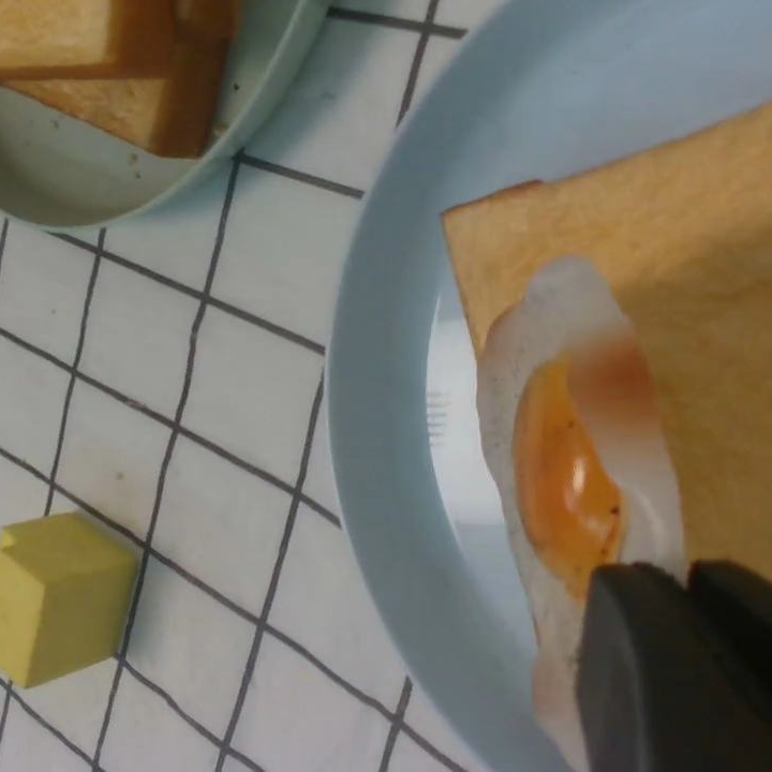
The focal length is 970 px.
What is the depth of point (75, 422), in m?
0.325
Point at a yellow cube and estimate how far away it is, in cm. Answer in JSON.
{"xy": [46, 598], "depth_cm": 28.8}
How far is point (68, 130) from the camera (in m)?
0.307
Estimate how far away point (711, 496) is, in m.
0.170
